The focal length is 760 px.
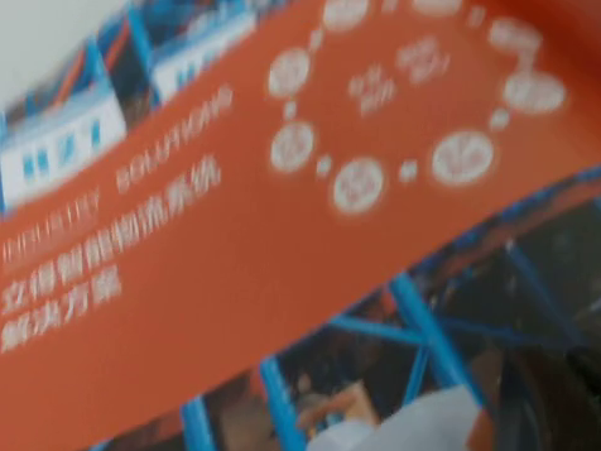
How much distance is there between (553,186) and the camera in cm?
18.4

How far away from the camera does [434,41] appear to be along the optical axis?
0.228 m

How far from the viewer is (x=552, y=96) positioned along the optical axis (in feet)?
0.646

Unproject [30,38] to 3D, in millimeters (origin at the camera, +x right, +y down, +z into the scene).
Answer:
(-128, -89, 355)

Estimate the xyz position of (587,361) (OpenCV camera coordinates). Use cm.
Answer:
(3.9, 1.9, 10.7)

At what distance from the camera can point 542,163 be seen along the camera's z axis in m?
0.189

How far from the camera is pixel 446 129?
223 millimetres

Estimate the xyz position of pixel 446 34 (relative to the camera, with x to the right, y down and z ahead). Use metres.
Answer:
(0.042, -0.056, 0.225)

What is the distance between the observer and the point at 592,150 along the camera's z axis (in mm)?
184

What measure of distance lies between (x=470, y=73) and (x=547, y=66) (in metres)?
0.025

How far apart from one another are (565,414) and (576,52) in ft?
0.441

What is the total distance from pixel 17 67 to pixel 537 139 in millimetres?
263

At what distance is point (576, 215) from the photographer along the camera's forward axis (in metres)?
0.178

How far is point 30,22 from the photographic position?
0.350 meters

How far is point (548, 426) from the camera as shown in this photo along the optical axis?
8.9cm
